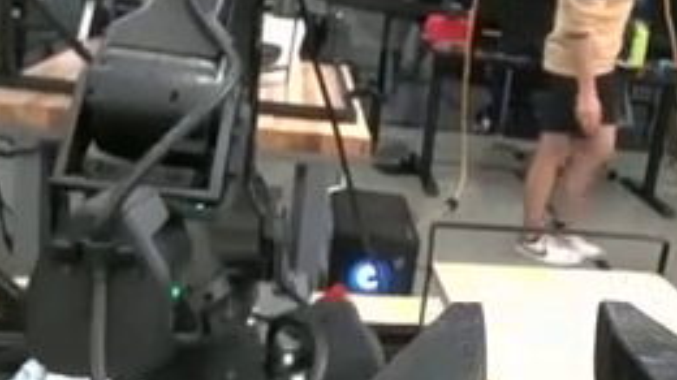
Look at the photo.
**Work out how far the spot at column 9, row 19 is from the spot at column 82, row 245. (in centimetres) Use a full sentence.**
The real-world distance between the spot at column 9, row 19 and the spot at column 82, row 245 is approximately 113.4 centimeters.

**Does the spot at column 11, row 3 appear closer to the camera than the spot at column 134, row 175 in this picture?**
no

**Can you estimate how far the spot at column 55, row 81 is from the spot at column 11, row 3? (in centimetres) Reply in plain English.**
Straight-line distance, the spot at column 11, row 3 to the spot at column 55, row 81: 28.3 centimeters.

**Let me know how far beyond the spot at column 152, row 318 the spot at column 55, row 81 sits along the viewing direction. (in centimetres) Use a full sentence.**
The front-to-back separation from the spot at column 152, row 318 back to the spot at column 55, row 81 is 82.4 centimeters.

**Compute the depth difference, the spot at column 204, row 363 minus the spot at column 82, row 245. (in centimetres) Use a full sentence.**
With the spot at column 82, row 245 set to zero depth, the spot at column 204, row 363 sits at 5.8 centimeters.

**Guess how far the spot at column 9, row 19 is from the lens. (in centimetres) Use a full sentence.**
The distance between the lens and the spot at column 9, row 19 is 137.5 centimeters.

